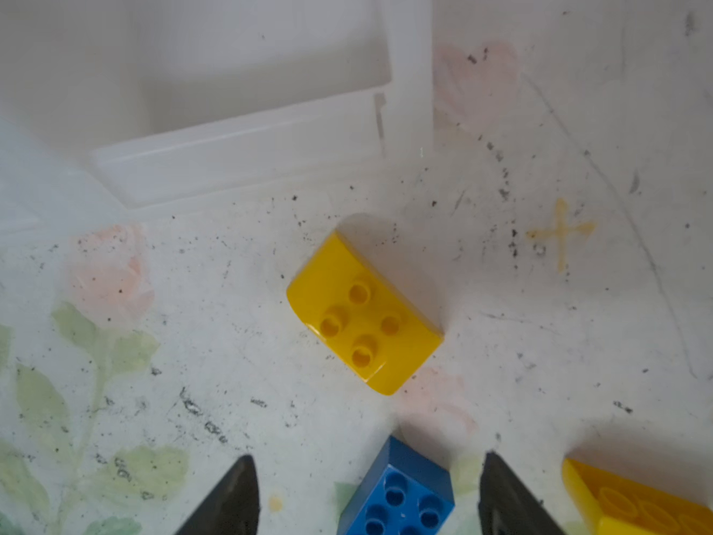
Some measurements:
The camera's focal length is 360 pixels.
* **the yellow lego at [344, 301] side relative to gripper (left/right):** left
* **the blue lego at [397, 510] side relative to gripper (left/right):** right
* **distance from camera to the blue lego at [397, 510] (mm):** 146
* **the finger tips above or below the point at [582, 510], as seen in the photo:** above
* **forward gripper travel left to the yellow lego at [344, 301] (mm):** 55
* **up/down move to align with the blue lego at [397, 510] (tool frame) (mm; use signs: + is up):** -61
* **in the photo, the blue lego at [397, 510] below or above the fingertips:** below
